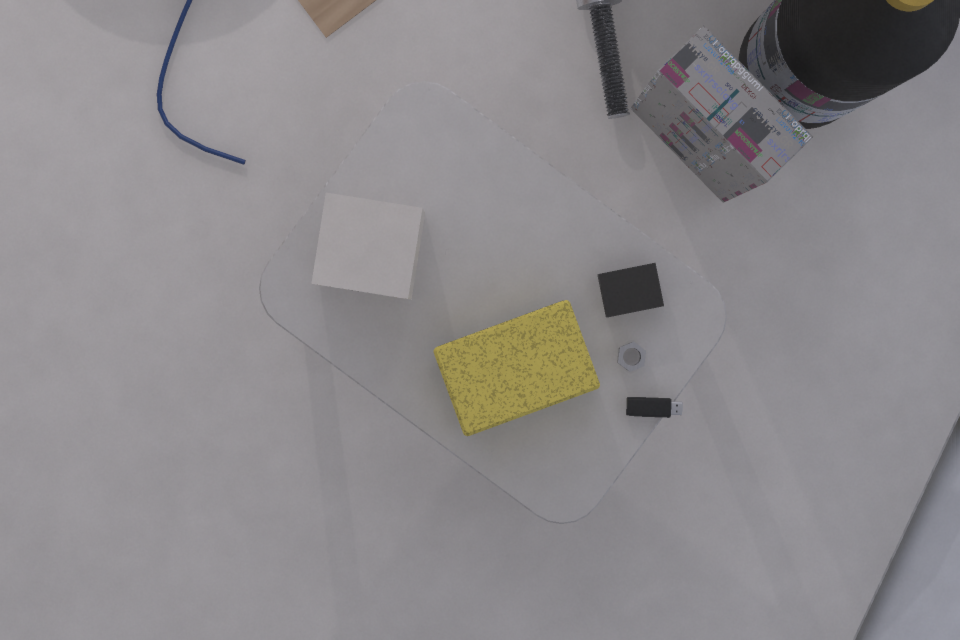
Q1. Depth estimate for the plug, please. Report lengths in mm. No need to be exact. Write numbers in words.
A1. one thousand sixty-four millimetres

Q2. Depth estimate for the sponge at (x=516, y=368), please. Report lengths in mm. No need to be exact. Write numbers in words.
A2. one thousand thirty-six millimetres

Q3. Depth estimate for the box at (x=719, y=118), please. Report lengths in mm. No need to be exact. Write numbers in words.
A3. one thousand nine millimetres

